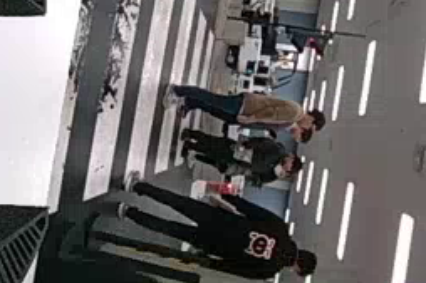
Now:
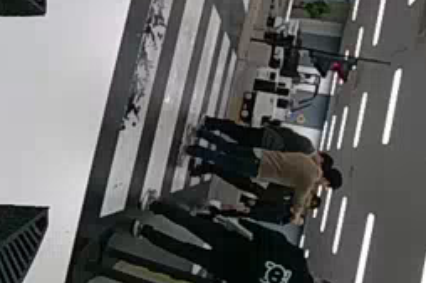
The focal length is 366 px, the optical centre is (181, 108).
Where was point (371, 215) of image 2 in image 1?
[350, 184]
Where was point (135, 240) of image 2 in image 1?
[120, 221]
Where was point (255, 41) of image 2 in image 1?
[232, 19]
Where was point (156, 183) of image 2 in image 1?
[139, 165]
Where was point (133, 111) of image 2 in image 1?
[110, 93]
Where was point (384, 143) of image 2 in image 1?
[361, 114]
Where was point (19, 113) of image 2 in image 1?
out of view
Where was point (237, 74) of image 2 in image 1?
[215, 53]
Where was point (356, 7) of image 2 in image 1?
out of view
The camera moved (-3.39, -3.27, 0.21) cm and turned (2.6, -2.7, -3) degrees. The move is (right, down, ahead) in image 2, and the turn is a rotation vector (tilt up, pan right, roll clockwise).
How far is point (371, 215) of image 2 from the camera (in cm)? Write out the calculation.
Same point in image 1: (350, 184)
Lens distortion: small
With the camera's turn undone = (350, 184) rotated by (-2.6, 2.7, 3) degrees = (369, 213)
Disparity in x = 369 - 371 = -2 px, too small to triangulate
Depth ~ 581.1 cm
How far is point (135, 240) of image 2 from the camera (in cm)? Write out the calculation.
Same point in image 1: (120, 221)
Lens distortion: small
With the camera's turn undone = (120, 221) rotated by (-2.6, 2.7, 3) degrees = (131, 236)
Disparity in x = 131 - 135 = -4 px, too small to triangulate
Depth ~ 328.9 cm
